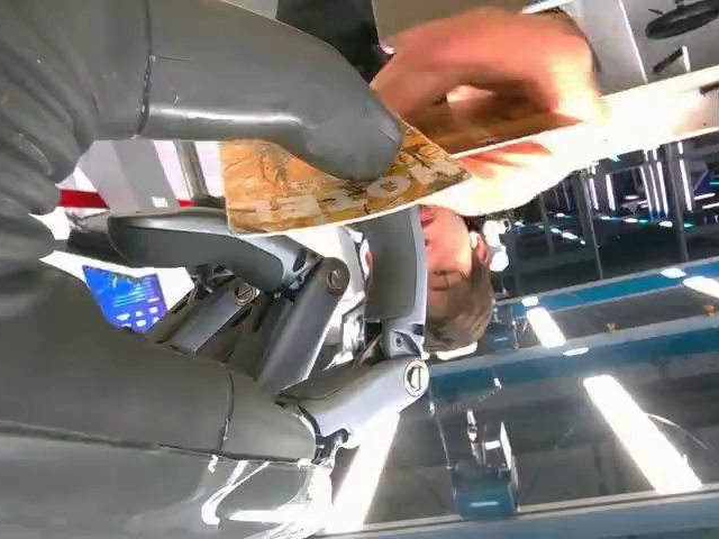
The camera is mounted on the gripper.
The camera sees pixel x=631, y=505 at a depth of 2036 millimetres.
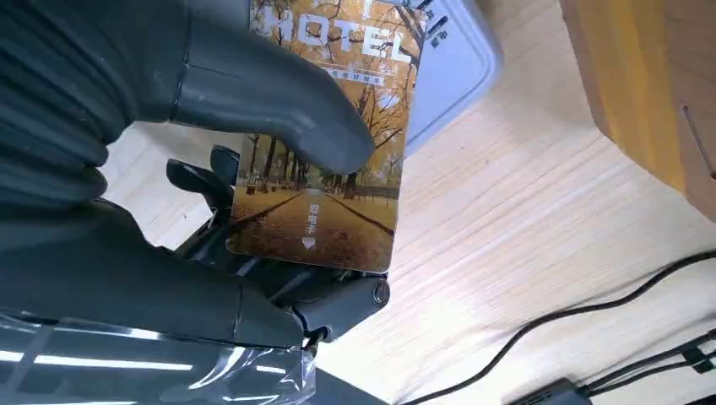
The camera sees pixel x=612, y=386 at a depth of 301 millimetres.
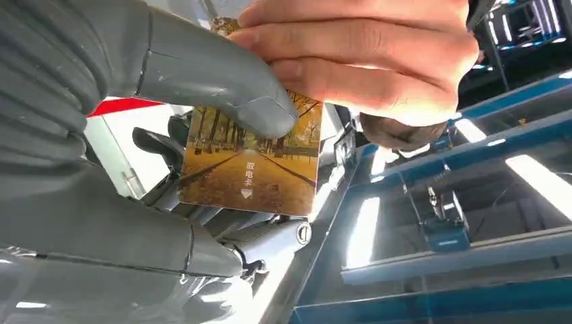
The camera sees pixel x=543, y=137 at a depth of 3331 millimetres.
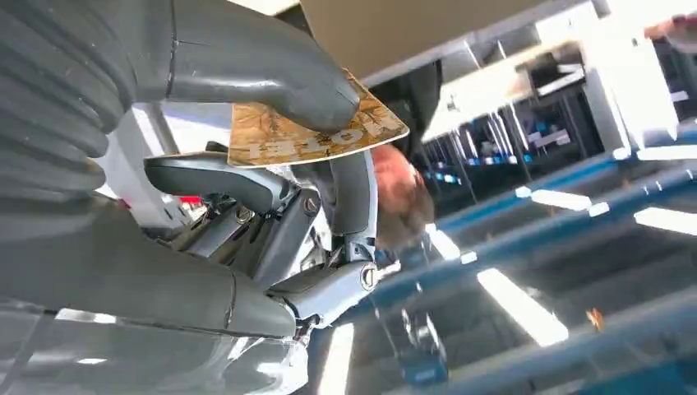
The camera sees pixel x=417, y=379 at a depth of 2141 millimetres.
